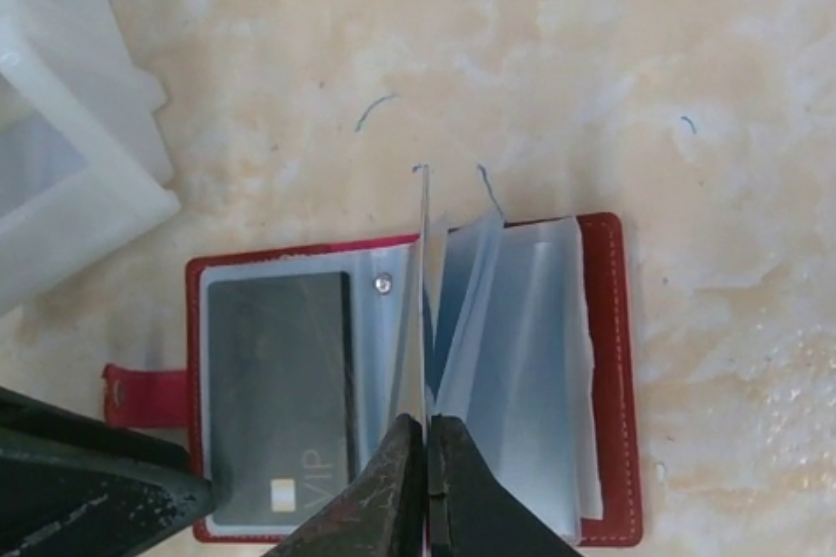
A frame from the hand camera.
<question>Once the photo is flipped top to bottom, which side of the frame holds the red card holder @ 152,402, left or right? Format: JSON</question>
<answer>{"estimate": "left"}</answer>
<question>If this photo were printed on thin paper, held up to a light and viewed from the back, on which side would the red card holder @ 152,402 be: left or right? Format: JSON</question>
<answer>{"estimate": "right"}</answer>
